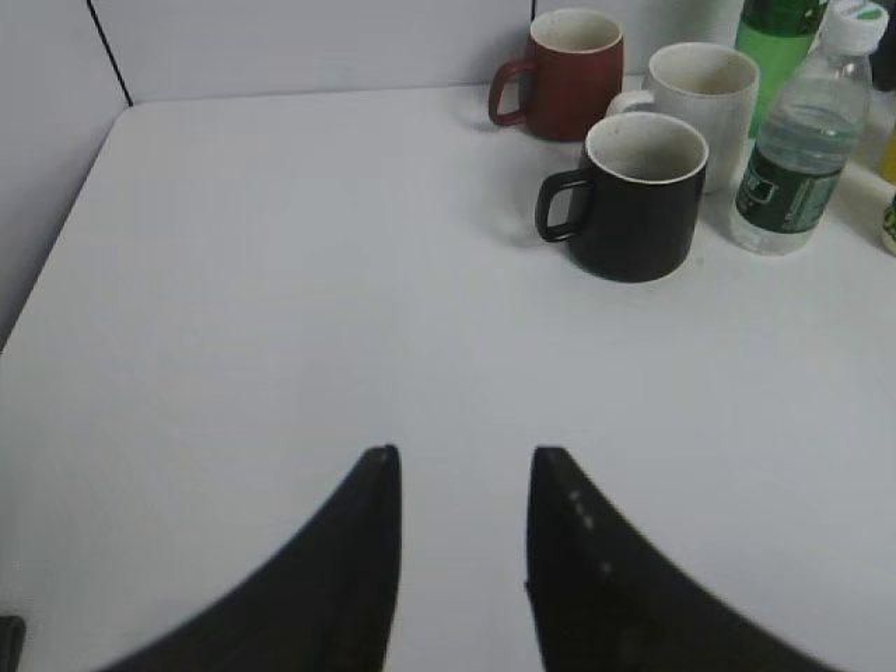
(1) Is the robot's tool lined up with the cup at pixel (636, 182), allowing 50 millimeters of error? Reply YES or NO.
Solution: NO.
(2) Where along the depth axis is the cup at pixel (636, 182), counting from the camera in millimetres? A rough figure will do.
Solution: 435 millimeters.
